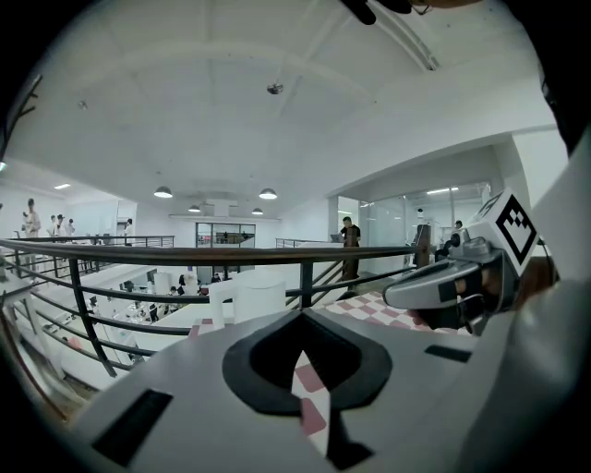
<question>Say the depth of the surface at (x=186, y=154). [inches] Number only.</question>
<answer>116.0</answer>
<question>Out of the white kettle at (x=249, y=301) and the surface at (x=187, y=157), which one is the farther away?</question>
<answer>surface at (x=187, y=157)</answer>
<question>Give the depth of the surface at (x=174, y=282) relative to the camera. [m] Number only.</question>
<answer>5.236</answer>
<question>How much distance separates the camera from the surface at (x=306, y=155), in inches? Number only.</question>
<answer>145.3</answer>
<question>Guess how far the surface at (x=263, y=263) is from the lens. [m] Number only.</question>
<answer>0.633</answer>
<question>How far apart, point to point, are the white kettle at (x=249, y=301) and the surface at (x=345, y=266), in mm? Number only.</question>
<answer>2712</answer>
